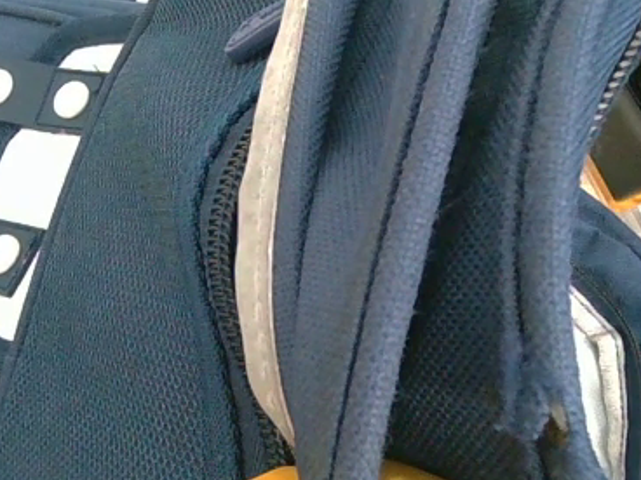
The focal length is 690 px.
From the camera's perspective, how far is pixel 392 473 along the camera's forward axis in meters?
0.084

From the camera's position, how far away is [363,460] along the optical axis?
67mm

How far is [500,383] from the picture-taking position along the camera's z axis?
0.239 feet

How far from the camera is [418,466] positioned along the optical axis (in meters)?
0.084

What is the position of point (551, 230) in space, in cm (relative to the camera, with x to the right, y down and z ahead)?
(2.4, -0.1, 7.0)

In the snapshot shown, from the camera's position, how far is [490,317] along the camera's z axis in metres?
0.074

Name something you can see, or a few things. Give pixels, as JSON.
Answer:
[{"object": "blue fabric", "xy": [371, 266]}]

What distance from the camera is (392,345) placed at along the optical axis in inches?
2.70

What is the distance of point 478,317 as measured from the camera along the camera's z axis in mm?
75

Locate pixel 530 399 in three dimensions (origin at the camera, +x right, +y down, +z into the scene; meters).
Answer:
(0.022, 0.017, 0.071)

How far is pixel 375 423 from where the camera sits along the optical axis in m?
0.067
